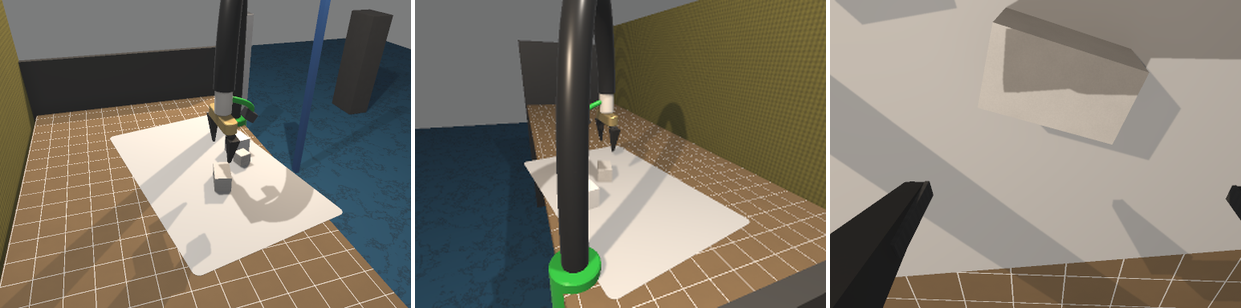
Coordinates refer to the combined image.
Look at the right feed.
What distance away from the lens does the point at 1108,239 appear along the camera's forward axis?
26.3cm

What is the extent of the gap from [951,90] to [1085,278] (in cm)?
22.9

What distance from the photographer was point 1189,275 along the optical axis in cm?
28.8

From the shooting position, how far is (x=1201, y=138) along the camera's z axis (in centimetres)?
19.7

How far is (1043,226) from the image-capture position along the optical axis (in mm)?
257

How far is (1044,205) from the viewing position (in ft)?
0.795

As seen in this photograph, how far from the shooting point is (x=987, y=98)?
0.146m

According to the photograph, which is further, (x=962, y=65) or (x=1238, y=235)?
(x=1238, y=235)

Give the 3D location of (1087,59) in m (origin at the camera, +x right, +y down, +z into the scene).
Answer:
(0.024, -0.043, 0.132)

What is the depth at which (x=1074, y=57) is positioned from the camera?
13.2 centimetres

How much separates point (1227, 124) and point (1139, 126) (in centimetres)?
5.9

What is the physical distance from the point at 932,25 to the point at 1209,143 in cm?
19.3

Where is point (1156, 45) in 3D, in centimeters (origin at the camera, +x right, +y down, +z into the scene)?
(6.9, -6.3, 16.4)

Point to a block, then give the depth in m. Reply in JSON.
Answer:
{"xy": [1059, 77], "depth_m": 0.137}

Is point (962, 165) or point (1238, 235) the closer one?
point (962, 165)

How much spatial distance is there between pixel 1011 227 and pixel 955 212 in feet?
0.163

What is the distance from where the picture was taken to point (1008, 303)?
0.335 meters
